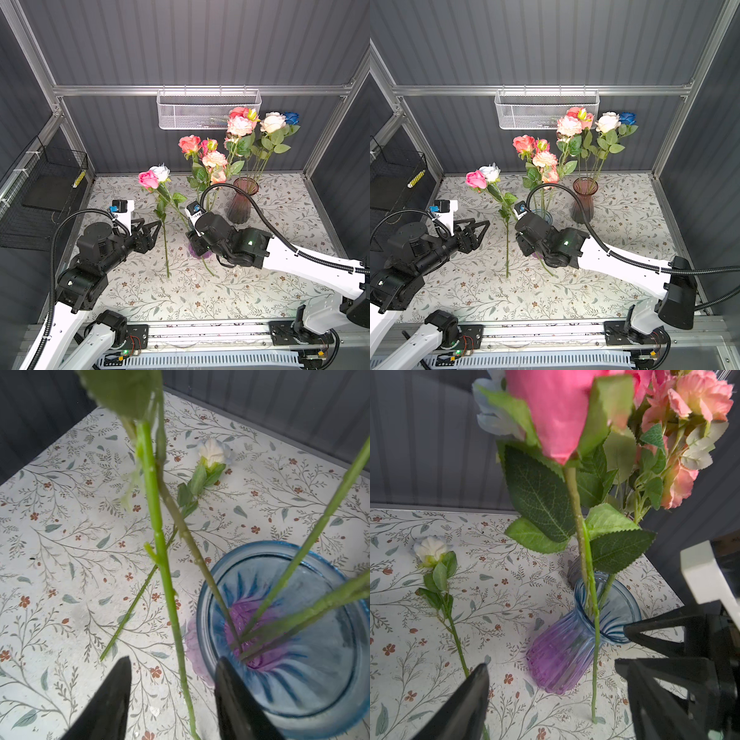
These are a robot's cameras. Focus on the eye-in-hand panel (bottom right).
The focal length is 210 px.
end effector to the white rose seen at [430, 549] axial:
13in
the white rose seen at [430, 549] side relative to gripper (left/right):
Left
